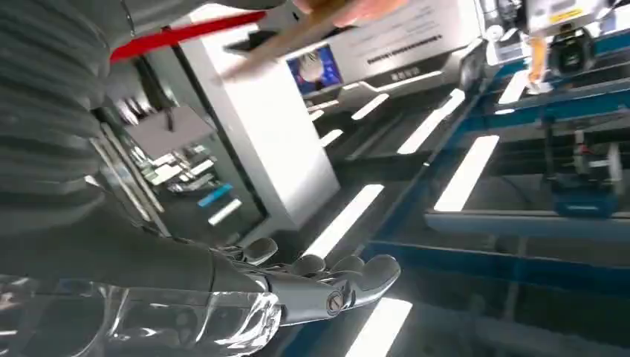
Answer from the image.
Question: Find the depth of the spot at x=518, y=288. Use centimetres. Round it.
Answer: 187

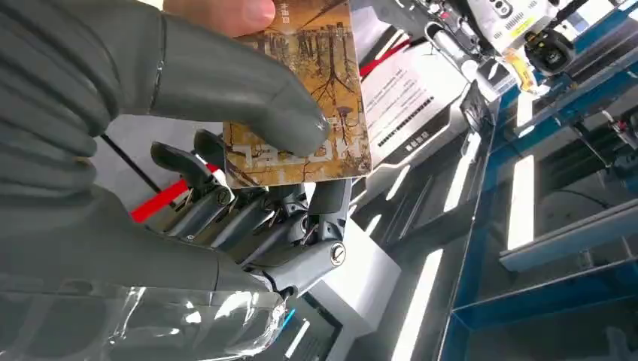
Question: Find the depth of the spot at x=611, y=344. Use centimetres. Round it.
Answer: 153

